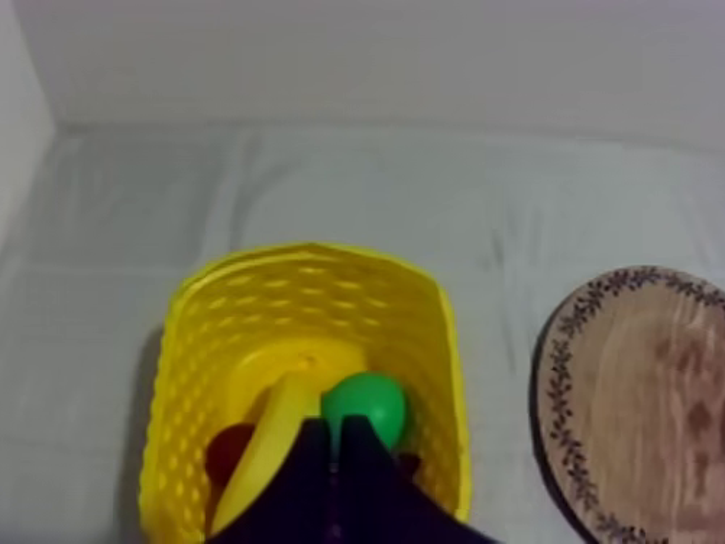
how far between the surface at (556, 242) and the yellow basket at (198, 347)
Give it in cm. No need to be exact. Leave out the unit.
36
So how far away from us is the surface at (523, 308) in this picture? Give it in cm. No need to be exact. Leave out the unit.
50
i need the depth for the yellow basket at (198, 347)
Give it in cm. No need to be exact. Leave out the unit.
39
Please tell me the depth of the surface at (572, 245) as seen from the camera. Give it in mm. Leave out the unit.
546
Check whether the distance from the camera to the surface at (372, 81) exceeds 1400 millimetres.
Nope.
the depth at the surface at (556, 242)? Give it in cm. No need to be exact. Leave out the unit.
55
